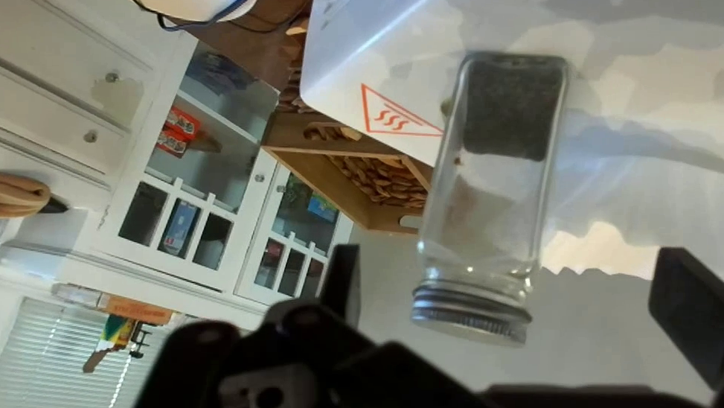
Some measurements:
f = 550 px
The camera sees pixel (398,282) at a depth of 7.4 ft.
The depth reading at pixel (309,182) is 2.4 ft.
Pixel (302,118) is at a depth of 2.1 ft.
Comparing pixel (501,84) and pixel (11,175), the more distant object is pixel (11,175).
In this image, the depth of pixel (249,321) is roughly 6.8 ft.
